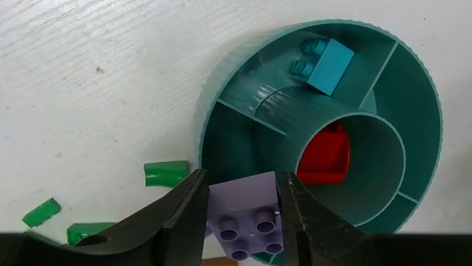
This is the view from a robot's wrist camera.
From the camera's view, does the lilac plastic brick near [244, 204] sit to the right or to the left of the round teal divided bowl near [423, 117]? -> left
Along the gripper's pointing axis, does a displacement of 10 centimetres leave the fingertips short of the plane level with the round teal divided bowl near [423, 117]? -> no
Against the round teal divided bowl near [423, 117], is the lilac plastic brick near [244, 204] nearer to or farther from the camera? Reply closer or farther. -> closer
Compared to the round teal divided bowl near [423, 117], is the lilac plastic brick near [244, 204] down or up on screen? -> down
